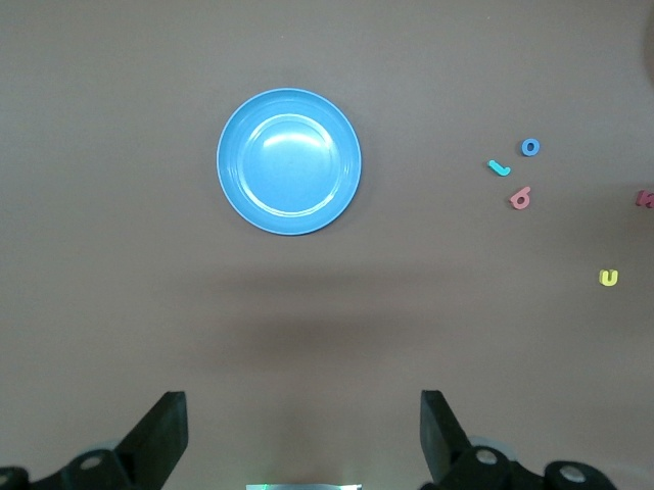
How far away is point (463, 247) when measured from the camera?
0.591 m

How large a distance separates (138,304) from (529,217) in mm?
603

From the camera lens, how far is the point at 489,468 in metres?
0.099

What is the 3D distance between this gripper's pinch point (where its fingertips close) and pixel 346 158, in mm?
435

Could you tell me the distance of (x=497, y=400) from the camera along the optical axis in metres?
0.635

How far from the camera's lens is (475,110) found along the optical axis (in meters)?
0.555

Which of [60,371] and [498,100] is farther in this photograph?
[60,371]

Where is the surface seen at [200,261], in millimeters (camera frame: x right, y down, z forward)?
(-193, 19, 590)

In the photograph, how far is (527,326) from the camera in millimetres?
614

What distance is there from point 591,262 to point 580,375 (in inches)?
7.25

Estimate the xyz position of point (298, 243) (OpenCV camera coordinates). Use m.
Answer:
(-0.046, -0.009, 0.586)

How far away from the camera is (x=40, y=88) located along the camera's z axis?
1.785ft

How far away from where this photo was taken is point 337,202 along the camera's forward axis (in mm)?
563

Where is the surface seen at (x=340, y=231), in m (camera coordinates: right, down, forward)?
(0.016, -0.027, 0.584)

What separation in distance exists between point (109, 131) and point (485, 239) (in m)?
0.565

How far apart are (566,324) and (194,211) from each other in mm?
593

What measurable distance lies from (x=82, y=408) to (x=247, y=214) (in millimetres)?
421

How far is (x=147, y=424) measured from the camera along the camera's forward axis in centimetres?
12.4

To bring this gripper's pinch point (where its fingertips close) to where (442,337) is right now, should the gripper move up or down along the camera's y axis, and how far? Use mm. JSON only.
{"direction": "down", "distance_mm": 75}

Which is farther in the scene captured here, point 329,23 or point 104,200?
point 104,200

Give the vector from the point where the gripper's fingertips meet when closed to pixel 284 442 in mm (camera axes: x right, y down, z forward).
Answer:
(-64, 254, 480)

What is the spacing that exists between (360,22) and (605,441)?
76.0cm

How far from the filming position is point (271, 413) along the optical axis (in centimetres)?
63.5

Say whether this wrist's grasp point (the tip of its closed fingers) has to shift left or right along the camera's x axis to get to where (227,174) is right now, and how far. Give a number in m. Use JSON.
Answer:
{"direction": "left", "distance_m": 0.134}

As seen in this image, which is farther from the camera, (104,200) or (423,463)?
(423,463)
